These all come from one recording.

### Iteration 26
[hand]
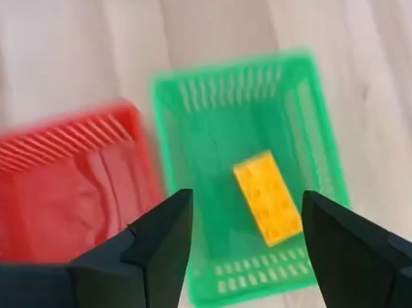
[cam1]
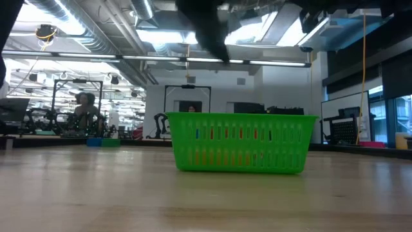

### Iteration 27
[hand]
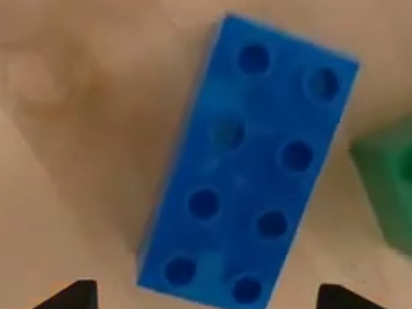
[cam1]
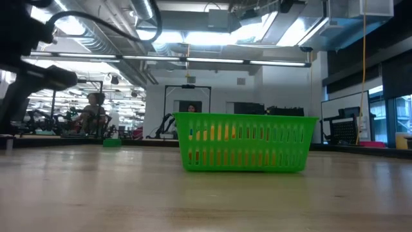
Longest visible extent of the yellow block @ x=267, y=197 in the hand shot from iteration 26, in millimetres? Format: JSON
{"value_mm": 68}
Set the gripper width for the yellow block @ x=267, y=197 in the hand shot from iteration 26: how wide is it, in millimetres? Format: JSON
{"value_mm": 33}
